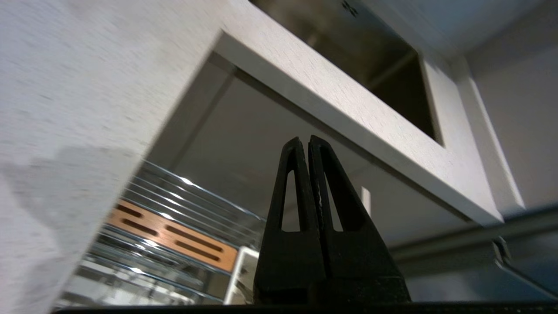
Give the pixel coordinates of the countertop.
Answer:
[349, 113]

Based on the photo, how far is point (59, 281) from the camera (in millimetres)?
177

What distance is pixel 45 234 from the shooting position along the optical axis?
7.18 inches

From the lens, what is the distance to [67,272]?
0.182m

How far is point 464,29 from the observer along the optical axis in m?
0.869

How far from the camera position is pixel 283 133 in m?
0.529

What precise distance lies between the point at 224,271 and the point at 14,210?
1.215ft

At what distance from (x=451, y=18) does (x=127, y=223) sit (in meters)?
1.024

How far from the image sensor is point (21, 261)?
170mm

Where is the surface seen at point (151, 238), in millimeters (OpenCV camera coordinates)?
(-205, 127, 460)

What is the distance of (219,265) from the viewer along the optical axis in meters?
0.496

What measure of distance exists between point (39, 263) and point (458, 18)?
43.06 inches

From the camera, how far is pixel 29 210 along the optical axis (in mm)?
183

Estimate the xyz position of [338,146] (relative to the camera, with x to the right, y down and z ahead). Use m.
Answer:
(0.116, -0.028, 0.526)

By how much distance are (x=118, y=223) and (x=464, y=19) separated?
106.0 centimetres
